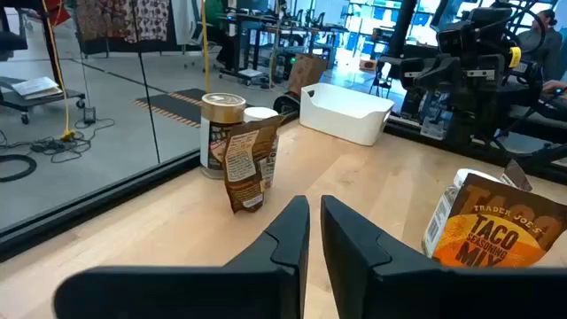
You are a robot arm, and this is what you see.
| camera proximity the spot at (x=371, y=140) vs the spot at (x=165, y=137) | spot at (x=371, y=140) |
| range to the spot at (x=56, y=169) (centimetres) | 182 |
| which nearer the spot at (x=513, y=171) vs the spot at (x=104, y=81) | spot at (x=513, y=171) |
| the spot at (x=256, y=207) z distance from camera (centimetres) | 36 |
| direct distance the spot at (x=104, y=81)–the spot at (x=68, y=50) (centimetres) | 86 |
